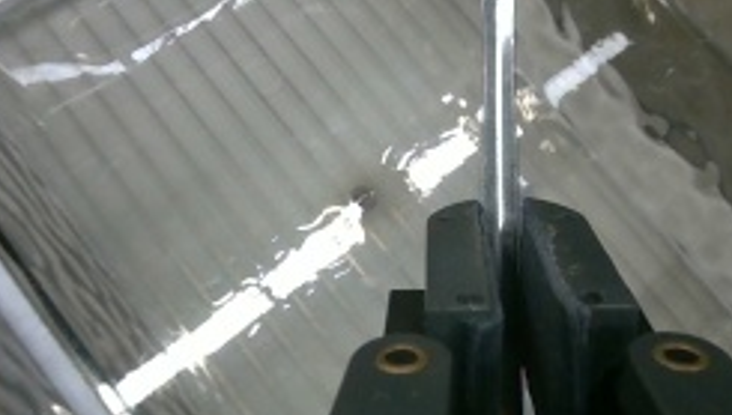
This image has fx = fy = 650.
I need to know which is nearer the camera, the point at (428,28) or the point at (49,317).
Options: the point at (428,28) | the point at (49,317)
the point at (49,317)
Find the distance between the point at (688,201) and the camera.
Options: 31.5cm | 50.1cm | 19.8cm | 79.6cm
19.8cm
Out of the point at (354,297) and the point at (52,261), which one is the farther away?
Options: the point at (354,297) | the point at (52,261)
the point at (354,297)
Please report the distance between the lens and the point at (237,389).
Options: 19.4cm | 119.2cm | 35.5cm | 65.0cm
19.4cm
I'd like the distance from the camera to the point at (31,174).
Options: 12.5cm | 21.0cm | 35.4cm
21.0cm
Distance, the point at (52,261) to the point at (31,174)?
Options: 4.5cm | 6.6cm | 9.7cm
6.6cm
